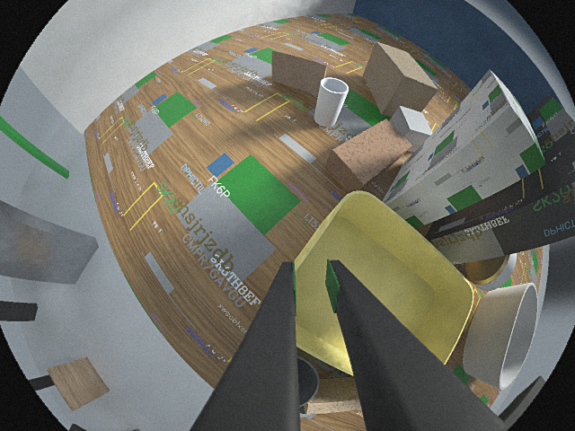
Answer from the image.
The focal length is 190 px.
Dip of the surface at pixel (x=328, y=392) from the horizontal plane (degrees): 90
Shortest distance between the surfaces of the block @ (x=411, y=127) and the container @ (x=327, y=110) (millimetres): 85
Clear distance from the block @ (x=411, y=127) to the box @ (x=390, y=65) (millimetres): 24
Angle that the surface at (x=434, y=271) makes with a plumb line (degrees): 0
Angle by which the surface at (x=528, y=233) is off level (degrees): 90
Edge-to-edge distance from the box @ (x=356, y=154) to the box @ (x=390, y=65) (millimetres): 50
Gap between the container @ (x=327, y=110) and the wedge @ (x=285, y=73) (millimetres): 35
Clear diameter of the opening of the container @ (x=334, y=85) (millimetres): 30
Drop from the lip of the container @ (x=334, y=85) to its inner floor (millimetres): 58
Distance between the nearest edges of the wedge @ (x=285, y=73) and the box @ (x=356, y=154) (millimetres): 102
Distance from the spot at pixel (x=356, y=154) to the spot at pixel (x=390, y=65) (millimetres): 180
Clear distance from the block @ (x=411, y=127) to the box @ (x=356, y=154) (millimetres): 5
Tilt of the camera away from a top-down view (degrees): 17
